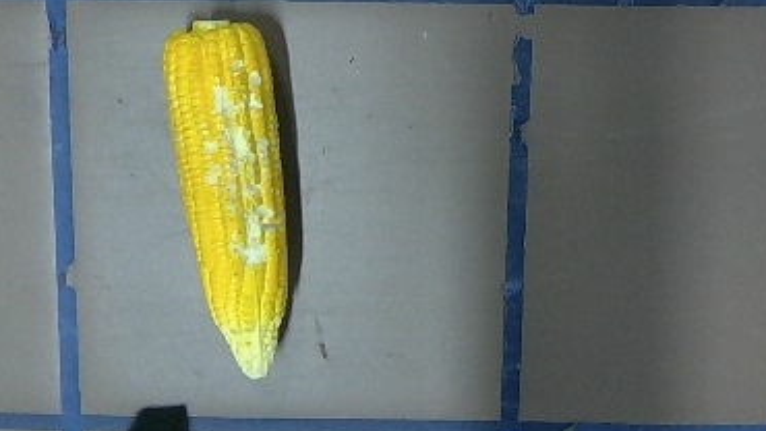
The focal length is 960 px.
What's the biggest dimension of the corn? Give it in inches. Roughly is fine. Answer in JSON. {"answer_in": 7}
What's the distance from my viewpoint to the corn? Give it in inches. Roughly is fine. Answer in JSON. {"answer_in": 18}
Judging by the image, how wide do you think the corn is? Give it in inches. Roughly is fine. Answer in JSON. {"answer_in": 2}
